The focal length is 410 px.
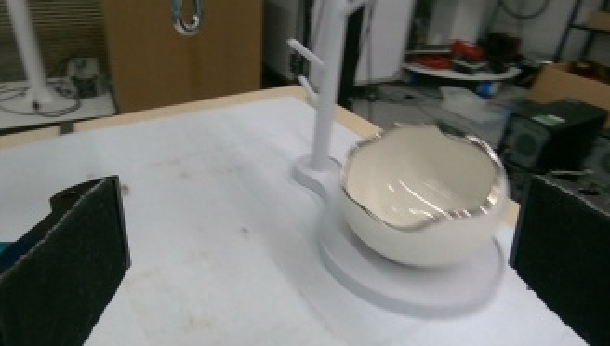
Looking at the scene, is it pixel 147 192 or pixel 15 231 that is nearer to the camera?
pixel 15 231

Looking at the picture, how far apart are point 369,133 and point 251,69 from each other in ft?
5.471

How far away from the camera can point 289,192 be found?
46.0 centimetres

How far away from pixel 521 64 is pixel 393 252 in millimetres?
3363

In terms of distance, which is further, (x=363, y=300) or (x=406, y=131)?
(x=406, y=131)

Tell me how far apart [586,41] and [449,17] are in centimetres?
93.2

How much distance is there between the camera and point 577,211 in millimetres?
79

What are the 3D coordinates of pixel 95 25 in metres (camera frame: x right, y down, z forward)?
(-1.502, -1.061, 2.782)

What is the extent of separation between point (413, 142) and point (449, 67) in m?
2.933

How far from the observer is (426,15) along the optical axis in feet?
10.065

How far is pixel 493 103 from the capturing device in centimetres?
285.3

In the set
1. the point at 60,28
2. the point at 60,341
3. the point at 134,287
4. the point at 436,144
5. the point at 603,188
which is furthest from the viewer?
the point at 60,28

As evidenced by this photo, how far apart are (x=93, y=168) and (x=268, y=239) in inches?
9.82

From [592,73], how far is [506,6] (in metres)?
0.994

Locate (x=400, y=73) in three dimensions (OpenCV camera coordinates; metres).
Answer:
(0.677, -0.712, 2.952)

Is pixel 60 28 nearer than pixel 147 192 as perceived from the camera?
No

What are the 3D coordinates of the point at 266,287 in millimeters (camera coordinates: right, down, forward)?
(-32, 95, 335)

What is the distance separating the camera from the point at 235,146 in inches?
21.62

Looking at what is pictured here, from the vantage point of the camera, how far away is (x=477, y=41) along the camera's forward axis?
329.3 centimetres

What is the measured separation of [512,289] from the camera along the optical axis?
1.175 feet

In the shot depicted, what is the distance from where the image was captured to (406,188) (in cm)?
40.2

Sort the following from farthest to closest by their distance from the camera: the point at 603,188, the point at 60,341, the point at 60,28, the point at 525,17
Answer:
1. the point at 525,17
2. the point at 60,28
3. the point at 603,188
4. the point at 60,341

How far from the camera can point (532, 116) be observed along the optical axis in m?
1.590
